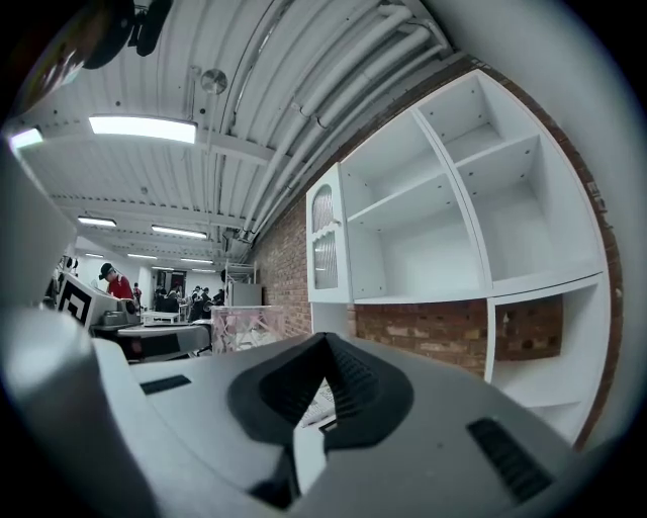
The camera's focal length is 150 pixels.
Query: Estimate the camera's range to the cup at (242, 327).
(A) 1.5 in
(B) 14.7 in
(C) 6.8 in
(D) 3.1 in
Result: C
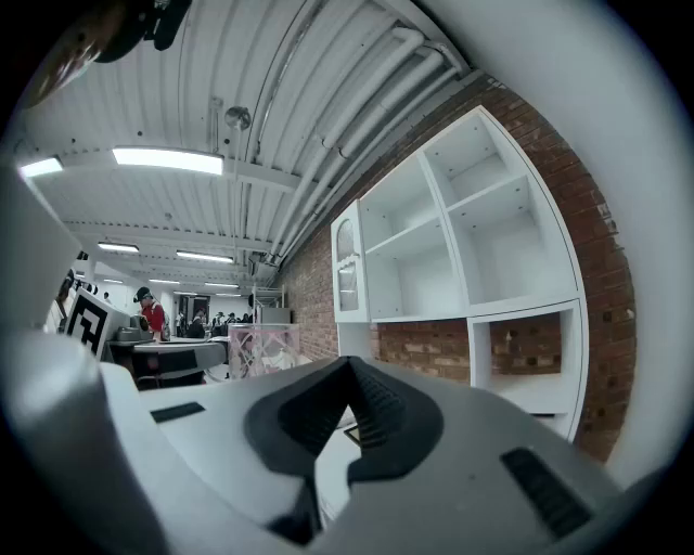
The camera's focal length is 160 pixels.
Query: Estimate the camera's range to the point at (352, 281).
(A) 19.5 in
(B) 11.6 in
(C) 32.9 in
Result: C
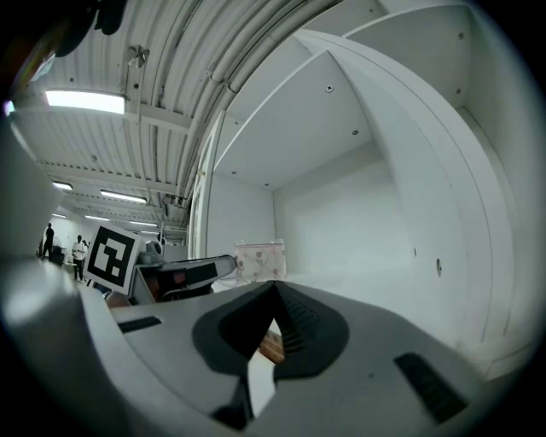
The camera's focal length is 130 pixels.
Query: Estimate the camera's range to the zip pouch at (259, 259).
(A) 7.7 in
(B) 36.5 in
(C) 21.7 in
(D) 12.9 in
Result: A
